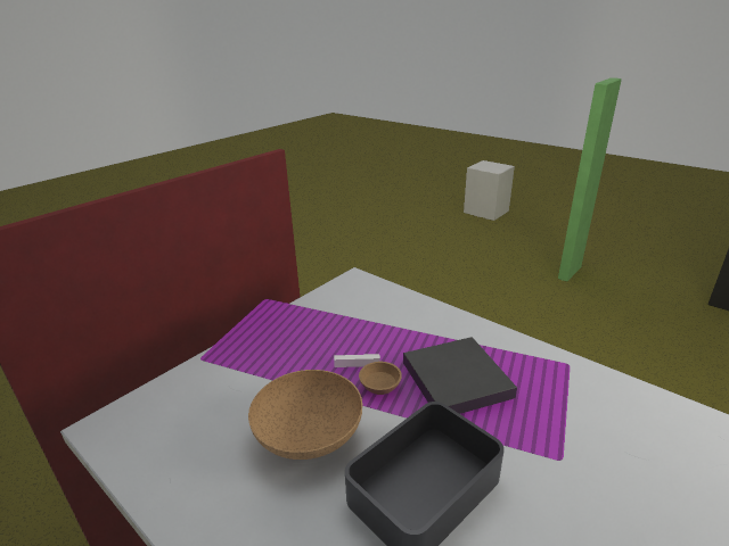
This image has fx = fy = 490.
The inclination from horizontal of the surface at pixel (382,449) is 89°.
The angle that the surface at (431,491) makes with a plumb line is 90°.
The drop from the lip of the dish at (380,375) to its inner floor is 0.016 meters.
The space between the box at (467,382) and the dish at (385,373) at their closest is 0.022 meters.
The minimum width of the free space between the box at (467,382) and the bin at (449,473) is 0.020 meters.
